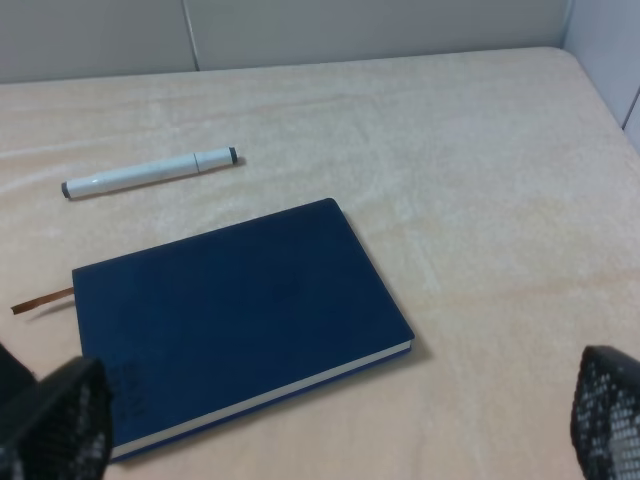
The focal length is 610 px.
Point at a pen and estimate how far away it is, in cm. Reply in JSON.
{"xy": [151, 172], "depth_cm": 52.4}
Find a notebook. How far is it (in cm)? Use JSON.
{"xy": [239, 320], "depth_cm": 41.7}
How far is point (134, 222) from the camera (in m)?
0.503
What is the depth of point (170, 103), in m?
0.610
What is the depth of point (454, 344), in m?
0.422
